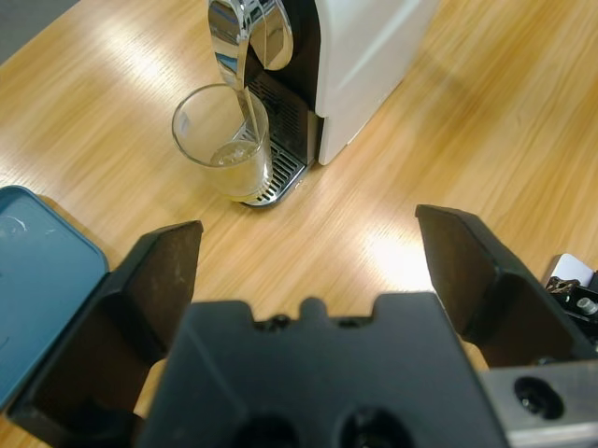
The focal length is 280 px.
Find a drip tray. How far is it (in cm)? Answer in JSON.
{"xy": [287, 168], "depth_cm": 29.5}
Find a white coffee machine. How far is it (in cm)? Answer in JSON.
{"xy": [322, 61], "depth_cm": 16.5}
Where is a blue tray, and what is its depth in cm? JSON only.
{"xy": [50, 266], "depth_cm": 28.3}
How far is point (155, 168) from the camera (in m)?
0.314
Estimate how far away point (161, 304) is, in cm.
8.9
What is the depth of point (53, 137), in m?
0.316
